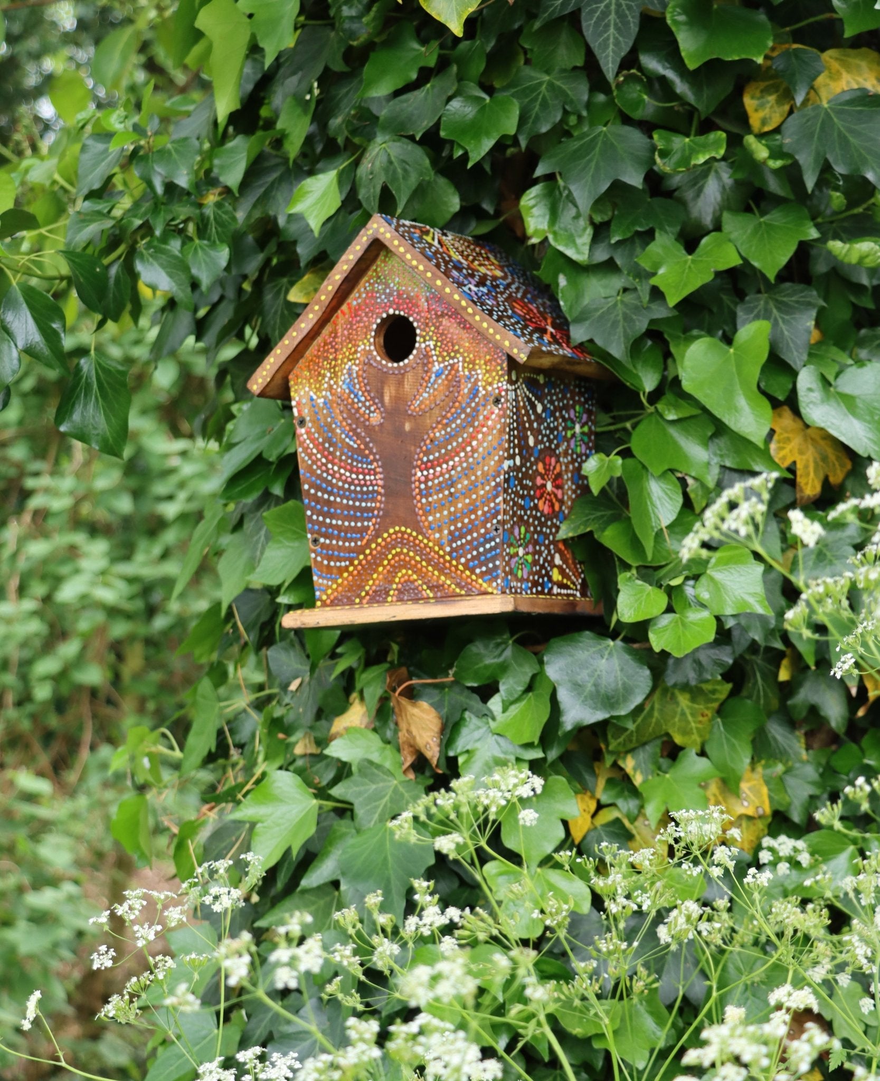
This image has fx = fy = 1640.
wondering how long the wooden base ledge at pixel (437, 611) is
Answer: 7.3 inches
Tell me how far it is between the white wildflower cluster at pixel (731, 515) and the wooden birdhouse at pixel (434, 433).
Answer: 9.5 inches
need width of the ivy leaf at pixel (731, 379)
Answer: 1.9 inches
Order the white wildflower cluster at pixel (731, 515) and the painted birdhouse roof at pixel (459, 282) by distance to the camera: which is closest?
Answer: The white wildflower cluster
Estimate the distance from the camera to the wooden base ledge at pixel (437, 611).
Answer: 37.1 inches
